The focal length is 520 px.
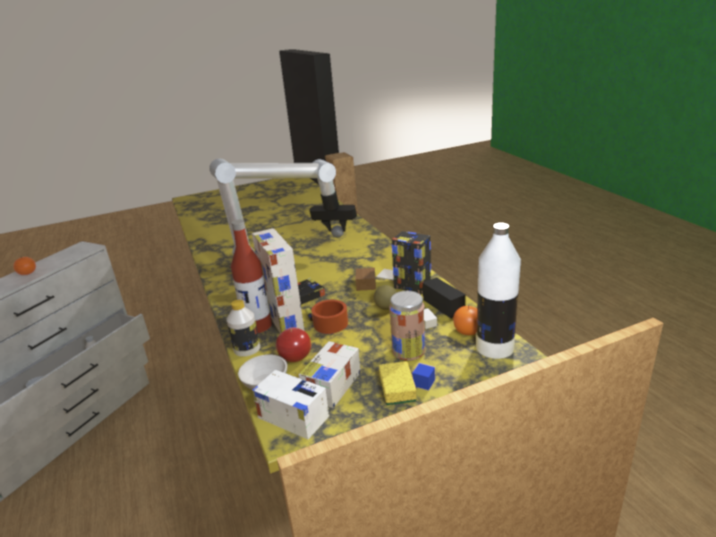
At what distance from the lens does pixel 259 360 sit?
120.6cm

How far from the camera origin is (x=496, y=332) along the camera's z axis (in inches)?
45.83

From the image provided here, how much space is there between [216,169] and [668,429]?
2046mm

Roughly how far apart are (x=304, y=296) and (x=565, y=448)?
2.621 ft

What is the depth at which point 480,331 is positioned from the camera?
1193 mm

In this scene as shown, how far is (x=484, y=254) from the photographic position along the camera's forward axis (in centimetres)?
111.7

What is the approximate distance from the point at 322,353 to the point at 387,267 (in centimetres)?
56.6

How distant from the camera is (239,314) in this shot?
124.0 centimetres

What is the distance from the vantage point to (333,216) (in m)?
1.570

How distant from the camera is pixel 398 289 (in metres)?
1.516

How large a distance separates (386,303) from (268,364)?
0.360m

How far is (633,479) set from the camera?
1.934 m

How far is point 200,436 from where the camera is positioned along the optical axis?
230.4cm

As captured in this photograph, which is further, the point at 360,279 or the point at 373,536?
the point at 360,279

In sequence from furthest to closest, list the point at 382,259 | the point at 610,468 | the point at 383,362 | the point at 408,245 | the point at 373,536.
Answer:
the point at 382,259 > the point at 408,245 > the point at 383,362 > the point at 610,468 > the point at 373,536

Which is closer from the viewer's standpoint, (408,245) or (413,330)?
(413,330)

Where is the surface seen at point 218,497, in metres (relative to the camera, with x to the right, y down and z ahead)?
(-0.537, 0.883, 2.003)

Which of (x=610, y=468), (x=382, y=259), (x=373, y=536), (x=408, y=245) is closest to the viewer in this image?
(x=373, y=536)

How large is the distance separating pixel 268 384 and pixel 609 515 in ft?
2.512

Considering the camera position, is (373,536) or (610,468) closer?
(373,536)

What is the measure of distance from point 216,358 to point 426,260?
174.3cm

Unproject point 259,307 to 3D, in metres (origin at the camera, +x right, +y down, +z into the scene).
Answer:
(-0.255, 0.100, 1.337)

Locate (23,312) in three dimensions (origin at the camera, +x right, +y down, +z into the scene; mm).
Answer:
(-1283, 170, 1991)
